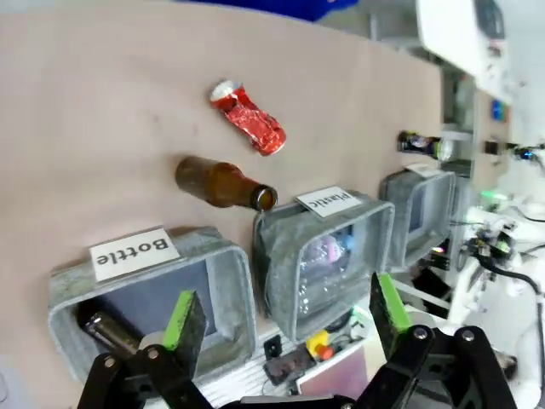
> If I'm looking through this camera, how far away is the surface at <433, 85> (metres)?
0.812 metres.
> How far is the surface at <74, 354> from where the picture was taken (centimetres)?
31.2 centimetres.
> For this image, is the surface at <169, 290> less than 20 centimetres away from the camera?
No.
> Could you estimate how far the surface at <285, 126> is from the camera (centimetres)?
51.5 centimetres.
